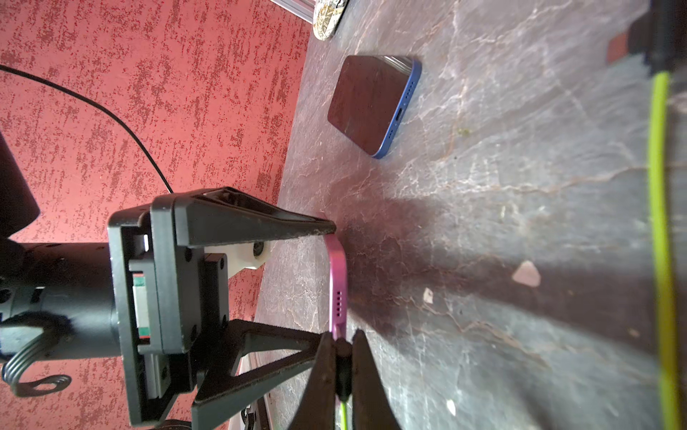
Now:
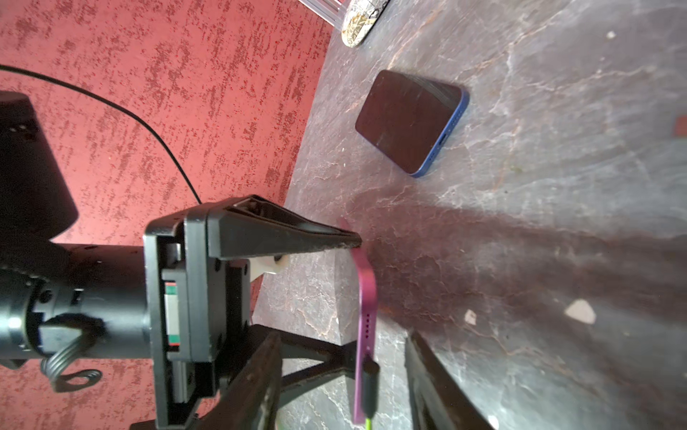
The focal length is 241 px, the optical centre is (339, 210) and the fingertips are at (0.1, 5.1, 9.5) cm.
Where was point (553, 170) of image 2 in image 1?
[497, 126]
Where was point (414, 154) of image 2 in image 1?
[375, 133]
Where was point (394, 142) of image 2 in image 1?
[358, 125]
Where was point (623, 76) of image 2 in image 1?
[557, 10]
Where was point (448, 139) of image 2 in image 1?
[405, 113]
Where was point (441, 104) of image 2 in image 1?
[395, 77]
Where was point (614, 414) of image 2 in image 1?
[561, 384]
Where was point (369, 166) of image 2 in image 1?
[341, 155]
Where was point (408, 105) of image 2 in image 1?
[368, 86]
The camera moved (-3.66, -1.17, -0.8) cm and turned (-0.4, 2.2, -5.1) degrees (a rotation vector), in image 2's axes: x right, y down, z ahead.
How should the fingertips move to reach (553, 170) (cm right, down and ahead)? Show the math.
In image 1: (497, 126)
Lens distortion: small
Corrected for the turn = (497, 126) rotated by (0.4, -2.2, 5.1) degrees = (491, 140)
Disparity in x = 491 - 553 = -62 px
Pixels from centre = 491 - 339 = 152 px
Depth = (focal length * move right - pixels from centre * move ahead) / disparity = (241 * (-3.66) - 152 * (-0.8)) / (-62) = (-882.06 - (-121.6)) / (-62) = -760.46 / (-62) = 12.3 cm
Right of the camera: about 11.0 cm
Down from the camera: about -1.9 cm
Offset = (right, down, depth) - fingertips = (11.0, -1.9, 12.3) - (0.1, 5.1, 9.5) = (10.9, -7.0, 2.8) cm
If I closed now, would that point be between the fingertips? no
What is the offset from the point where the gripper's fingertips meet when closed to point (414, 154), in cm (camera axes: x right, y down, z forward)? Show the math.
In image 1: (375, 133)
Lens distortion: small
Corrected for the turn = (375, 133) rotated by (0.4, -2.2, 5.1) degrees = (372, 135)
Disparity in x = 372 - 414 = -42 px
Pixels from centre = 372 - 339 = 33 px
Depth = (focal length * move right - pixels from centre * move ahead) / disparity = (241 * (-3.66) - 33 * (-0.8)) / (-42) = (-882.06 - (-26.4)) / (-42) = -855.66 / (-42) = 20.4 cm
Right of the camera: about 6.4 cm
Down from the camera: about -4.4 cm
Offset = (right, down, depth) - fingertips = (6.4, -4.4, 20.4) - (0.1, 5.1, 9.5) = (6.3, -9.5, 10.9) cm
If I closed now, would that point be between the fingertips? no
